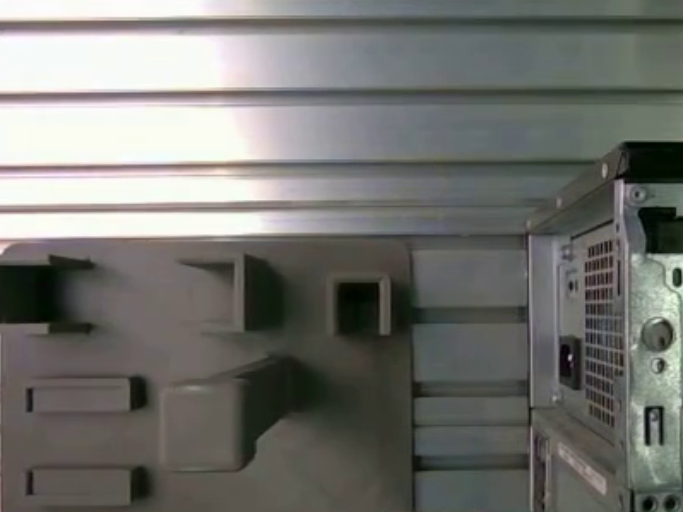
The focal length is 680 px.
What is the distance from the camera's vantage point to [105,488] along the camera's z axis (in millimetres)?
357

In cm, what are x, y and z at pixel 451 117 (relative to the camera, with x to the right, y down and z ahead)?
(6.0, -7.6, 37.2)

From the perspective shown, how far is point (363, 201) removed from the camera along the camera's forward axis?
0.374 metres

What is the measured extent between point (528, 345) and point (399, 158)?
0.123 metres

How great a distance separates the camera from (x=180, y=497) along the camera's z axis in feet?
1.192

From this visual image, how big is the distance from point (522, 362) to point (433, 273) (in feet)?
0.224

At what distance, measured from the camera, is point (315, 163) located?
1.241 ft

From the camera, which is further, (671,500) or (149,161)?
(149,161)

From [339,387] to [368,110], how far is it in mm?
151

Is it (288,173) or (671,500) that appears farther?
(288,173)

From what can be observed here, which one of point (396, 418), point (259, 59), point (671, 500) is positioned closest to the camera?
point (671, 500)

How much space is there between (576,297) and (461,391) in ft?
0.282

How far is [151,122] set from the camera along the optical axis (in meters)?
0.389

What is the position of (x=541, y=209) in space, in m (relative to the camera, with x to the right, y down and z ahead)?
(0.096, -0.022, 0.319)

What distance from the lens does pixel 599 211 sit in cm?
25.1

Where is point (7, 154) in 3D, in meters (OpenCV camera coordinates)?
(-0.182, -0.055, 0.396)

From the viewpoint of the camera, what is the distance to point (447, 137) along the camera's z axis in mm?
371

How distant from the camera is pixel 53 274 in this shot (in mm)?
382

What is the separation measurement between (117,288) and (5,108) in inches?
4.70

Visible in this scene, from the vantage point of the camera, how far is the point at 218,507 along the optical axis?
361 millimetres

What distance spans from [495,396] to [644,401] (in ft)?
0.572

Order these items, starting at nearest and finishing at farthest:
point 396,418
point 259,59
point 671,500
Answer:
point 671,500, point 396,418, point 259,59
